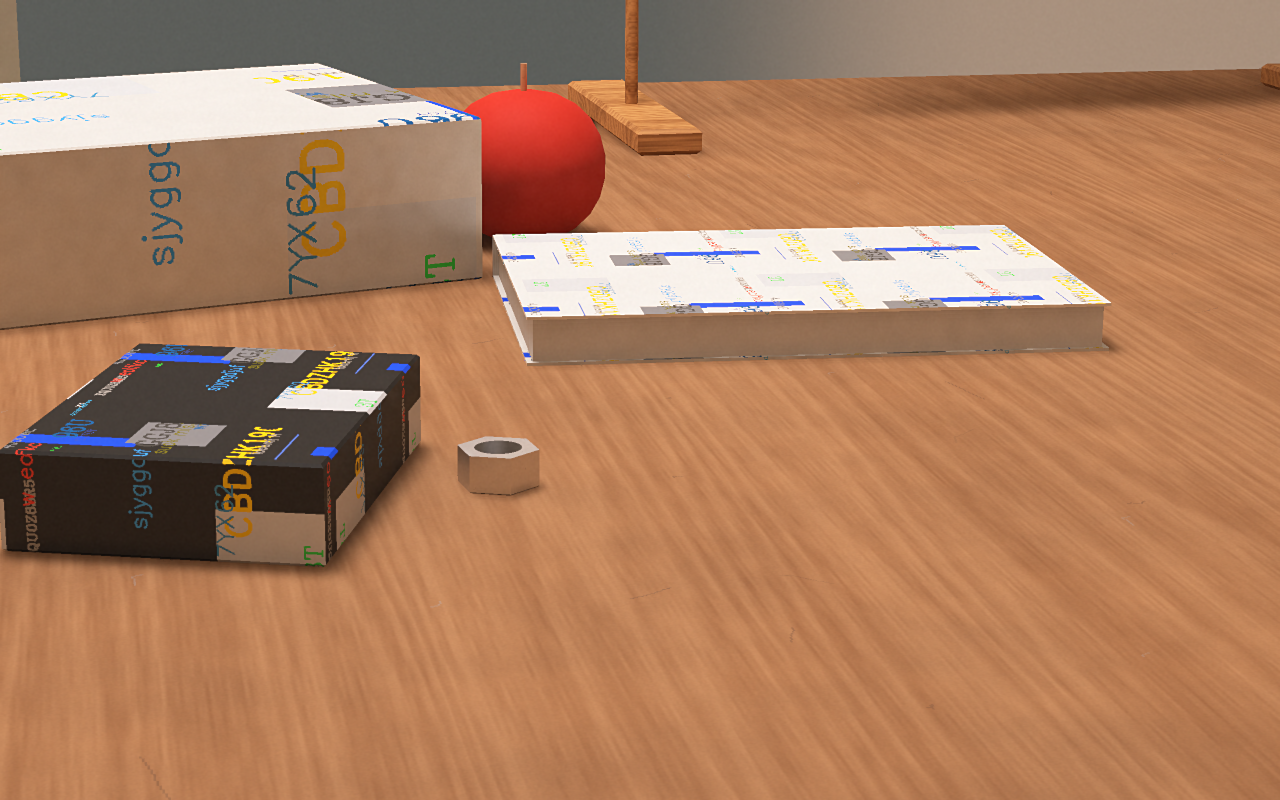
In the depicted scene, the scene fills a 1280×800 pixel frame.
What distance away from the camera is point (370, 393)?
681 millimetres

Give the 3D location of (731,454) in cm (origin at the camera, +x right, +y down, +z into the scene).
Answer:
(2.5, 1.5, 72.1)

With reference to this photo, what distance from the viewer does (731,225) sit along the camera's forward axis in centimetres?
103.2

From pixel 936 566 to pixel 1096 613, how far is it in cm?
4.7

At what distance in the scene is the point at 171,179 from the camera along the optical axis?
868 mm

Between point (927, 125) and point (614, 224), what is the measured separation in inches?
11.59

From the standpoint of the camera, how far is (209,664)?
1.845 feet

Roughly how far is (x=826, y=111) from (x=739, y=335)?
514 millimetres

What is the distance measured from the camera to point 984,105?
1.34 m

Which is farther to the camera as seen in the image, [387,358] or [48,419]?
[387,358]

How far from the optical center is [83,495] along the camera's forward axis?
0.63m

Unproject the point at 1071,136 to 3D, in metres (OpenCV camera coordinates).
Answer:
(0.207, -0.126, 1.247)

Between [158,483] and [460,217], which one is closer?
[158,483]

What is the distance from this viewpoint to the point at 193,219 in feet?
2.87

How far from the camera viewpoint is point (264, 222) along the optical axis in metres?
0.89

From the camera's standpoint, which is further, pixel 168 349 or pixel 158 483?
pixel 168 349

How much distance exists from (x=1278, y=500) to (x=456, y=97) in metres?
0.74
